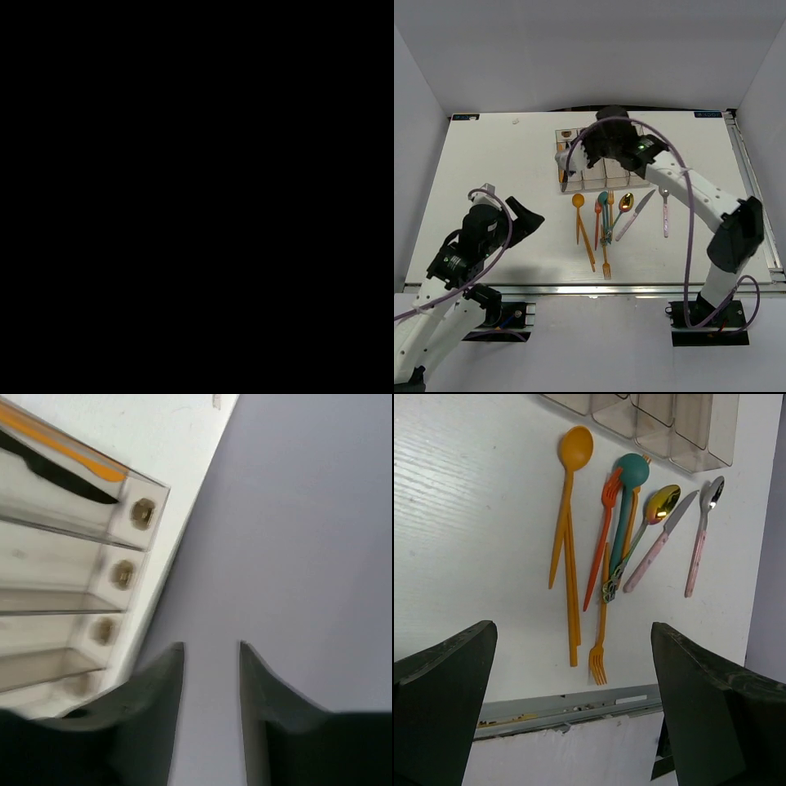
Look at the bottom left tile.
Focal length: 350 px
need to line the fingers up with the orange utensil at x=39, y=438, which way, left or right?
My answer: left.
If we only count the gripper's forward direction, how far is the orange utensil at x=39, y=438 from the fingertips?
Estimated 244 mm.
